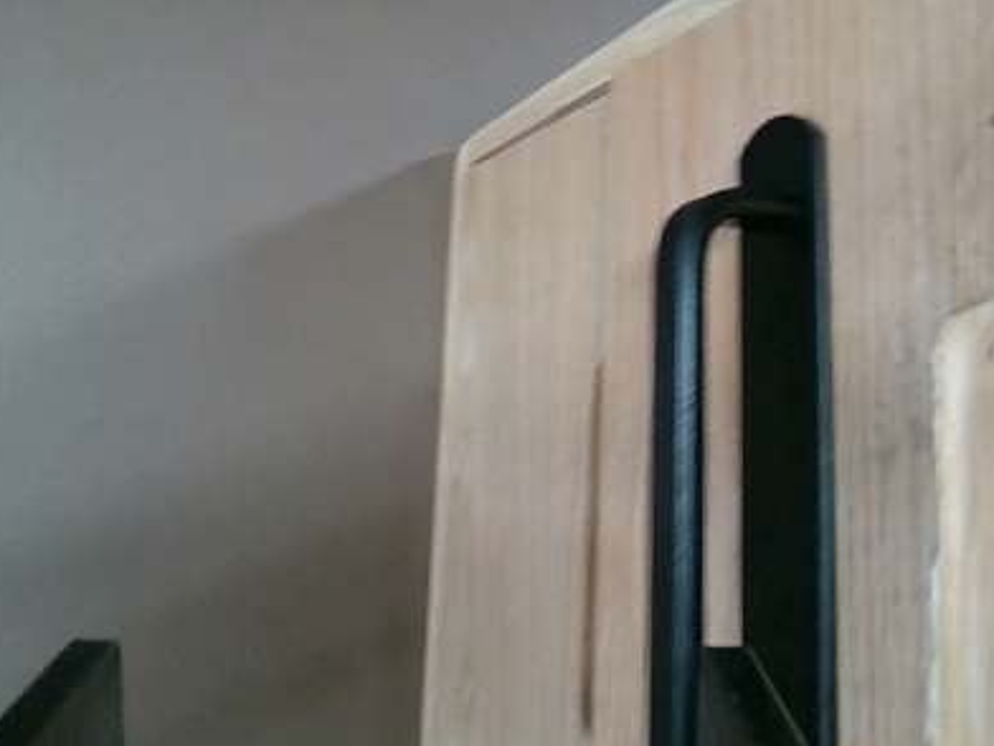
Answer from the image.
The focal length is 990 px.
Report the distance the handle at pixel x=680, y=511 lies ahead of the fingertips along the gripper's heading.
Still 4.1 cm.
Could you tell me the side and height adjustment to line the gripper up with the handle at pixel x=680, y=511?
You'd go 5.5 cm to the right and 0.1 cm up.
